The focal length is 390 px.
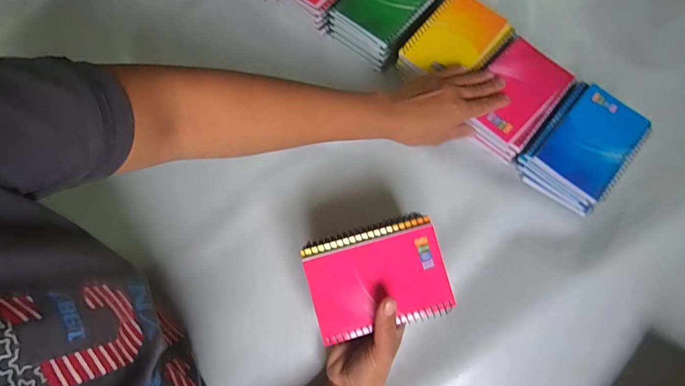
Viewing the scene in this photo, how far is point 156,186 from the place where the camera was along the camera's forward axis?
1.420 ft

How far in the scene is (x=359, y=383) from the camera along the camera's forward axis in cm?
36.0

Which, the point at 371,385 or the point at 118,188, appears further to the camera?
the point at 118,188

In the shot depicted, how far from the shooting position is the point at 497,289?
0.435m

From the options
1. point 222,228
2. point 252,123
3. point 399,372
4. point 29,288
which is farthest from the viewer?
point 222,228

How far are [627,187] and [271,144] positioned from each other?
424 mm

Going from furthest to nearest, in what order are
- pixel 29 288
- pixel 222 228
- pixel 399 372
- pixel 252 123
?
1. pixel 222 228
2. pixel 399 372
3. pixel 252 123
4. pixel 29 288

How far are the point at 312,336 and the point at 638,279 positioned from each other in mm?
365

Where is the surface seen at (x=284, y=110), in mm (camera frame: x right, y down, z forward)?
(-51, -72, 344)

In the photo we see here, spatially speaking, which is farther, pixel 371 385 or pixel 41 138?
pixel 371 385

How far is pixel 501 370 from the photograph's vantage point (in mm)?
403

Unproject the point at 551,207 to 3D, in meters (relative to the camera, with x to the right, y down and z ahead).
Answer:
(0.250, 0.017, 0.469)

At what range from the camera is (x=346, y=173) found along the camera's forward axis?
0.470 metres

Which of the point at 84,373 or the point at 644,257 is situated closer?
the point at 84,373

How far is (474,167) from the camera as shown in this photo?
0.482 m

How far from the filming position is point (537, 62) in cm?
47.5

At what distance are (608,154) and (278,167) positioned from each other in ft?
1.244

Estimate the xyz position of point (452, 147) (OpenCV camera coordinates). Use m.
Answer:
(0.136, -0.056, 0.485)

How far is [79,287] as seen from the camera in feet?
0.745

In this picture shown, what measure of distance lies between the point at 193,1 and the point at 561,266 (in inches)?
23.54

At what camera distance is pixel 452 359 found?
0.407m

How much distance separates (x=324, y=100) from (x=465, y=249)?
0.776 ft

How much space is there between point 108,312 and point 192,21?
0.474 meters
